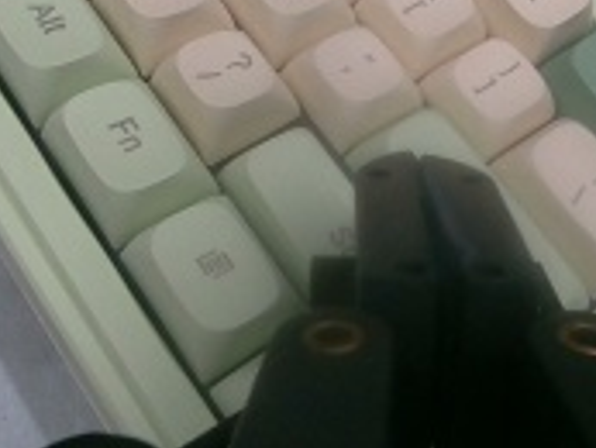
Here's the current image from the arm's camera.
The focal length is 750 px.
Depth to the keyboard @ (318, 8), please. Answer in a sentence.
The z-distance from the camera to the keyboard @ (318, 8) is 12.3 cm.
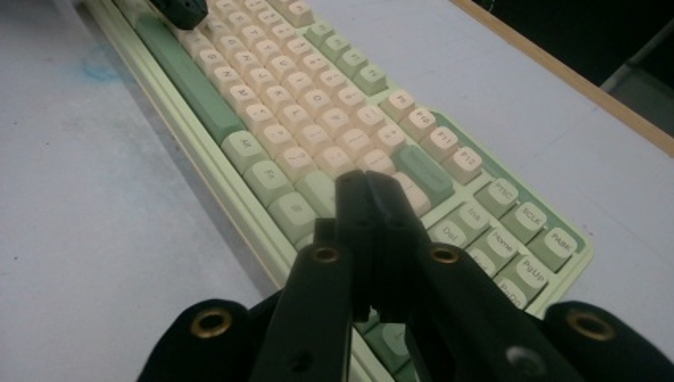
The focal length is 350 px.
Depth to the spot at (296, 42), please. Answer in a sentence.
The z-distance from the camera to the spot at (296, 42) is 23.9 cm.
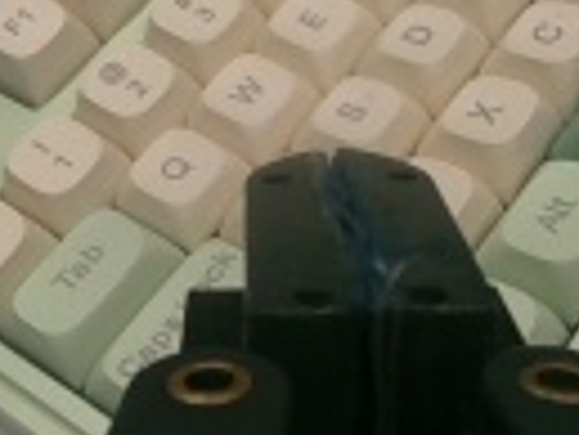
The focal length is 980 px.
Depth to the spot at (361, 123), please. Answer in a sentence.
The z-distance from the camera to the spot at (361, 123) is 15.9 cm.
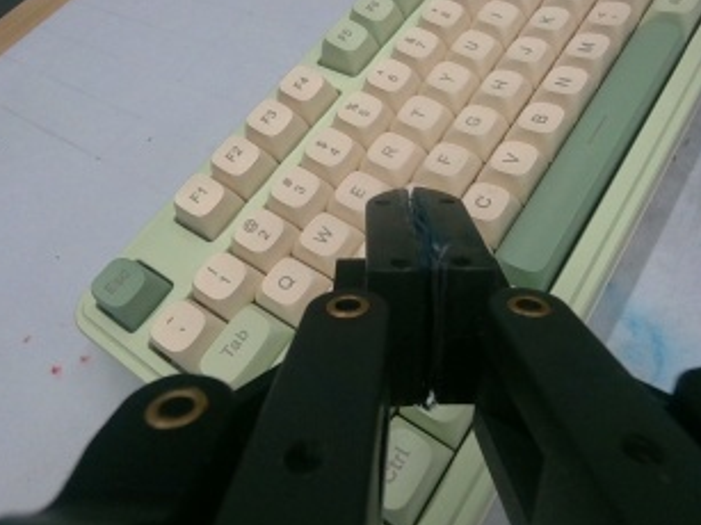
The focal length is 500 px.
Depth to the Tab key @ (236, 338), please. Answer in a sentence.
The z-distance from the camera to the Tab key @ (236, 338) is 14.5 cm.
